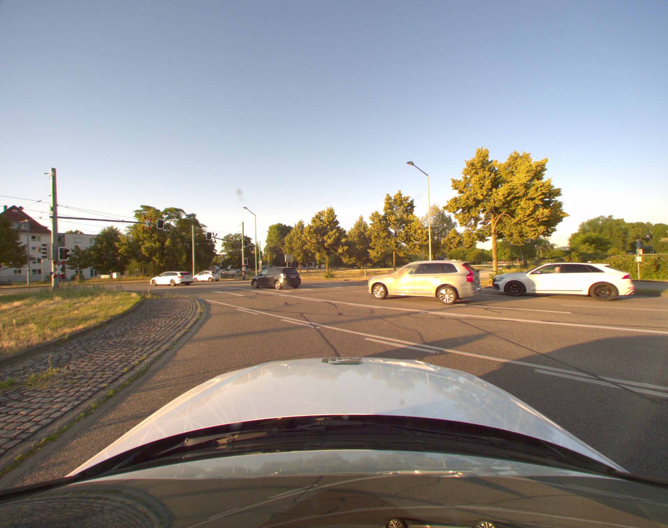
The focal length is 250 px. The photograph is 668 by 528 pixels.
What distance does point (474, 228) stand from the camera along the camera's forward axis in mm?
20324

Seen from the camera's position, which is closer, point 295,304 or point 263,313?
point 263,313

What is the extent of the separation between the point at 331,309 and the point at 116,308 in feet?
24.3

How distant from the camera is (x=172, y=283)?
24531mm

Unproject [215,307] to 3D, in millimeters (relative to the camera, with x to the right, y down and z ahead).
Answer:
(-4801, 1715, 9718)

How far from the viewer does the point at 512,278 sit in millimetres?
12256

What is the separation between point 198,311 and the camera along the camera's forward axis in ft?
28.6

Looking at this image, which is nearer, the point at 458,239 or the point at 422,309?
the point at 422,309

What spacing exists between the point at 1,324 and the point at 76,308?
8.52ft

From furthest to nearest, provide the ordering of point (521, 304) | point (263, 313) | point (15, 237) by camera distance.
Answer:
point (15, 237) > point (521, 304) > point (263, 313)

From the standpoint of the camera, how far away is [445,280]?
32.5 ft

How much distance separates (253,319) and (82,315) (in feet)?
16.3

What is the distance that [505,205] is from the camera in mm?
16669

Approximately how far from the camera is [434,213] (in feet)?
106

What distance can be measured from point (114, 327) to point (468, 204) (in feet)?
69.8

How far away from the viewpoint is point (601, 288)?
10648mm

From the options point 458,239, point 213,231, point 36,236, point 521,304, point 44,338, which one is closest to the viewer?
point 44,338

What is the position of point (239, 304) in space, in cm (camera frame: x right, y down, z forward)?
(-412, 173, 1034)

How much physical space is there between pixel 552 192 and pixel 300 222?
36.1m

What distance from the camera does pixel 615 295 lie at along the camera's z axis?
33.8 feet

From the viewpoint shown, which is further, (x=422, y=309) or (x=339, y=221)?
(x=339, y=221)

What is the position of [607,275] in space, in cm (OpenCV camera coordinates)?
(1119, 54, 1040)

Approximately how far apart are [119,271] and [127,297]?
1844 inches
